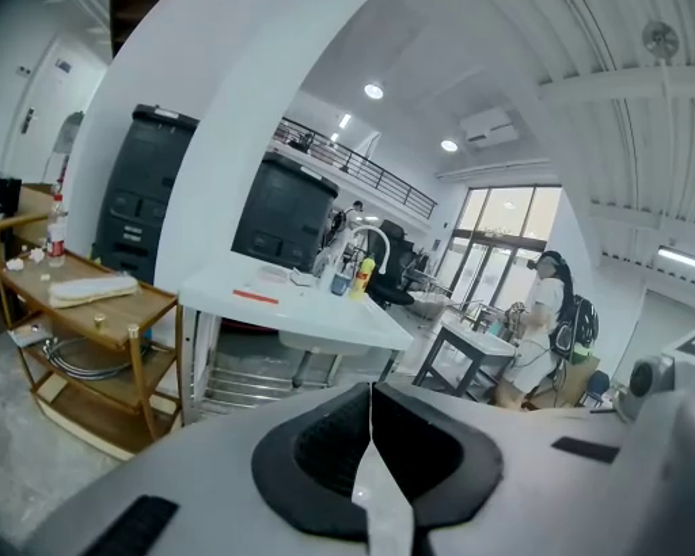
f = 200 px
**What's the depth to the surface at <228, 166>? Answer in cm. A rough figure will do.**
about 59 centimeters

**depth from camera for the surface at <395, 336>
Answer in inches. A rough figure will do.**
about 26 inches

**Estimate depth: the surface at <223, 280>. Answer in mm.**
about 609 millimeters

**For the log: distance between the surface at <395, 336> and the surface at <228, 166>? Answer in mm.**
about 800 millimeters

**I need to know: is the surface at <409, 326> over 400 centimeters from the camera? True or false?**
false

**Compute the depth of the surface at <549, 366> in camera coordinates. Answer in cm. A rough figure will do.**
about 91 centimeters

